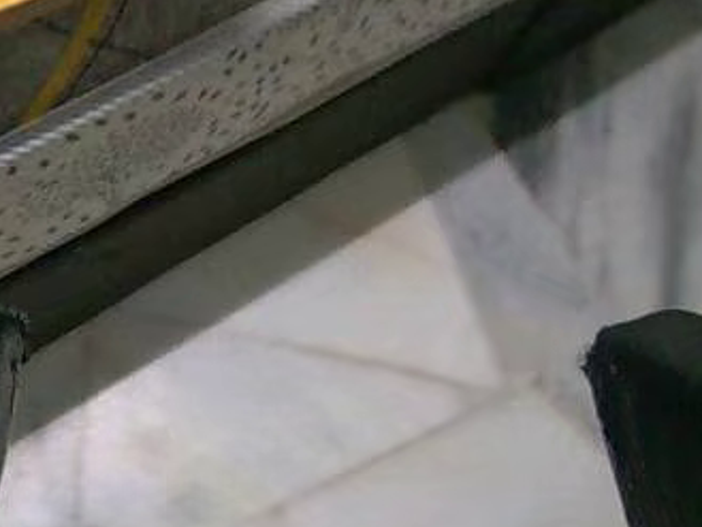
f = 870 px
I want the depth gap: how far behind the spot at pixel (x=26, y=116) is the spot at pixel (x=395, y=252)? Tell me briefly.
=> The spot at pixel (x=395, y=252) is 475 mm farther back.
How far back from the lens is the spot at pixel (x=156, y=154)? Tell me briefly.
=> Around 375 mm.
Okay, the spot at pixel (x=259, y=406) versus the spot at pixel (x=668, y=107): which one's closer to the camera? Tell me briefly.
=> Should be the spot at pixel (x=259, y=406).
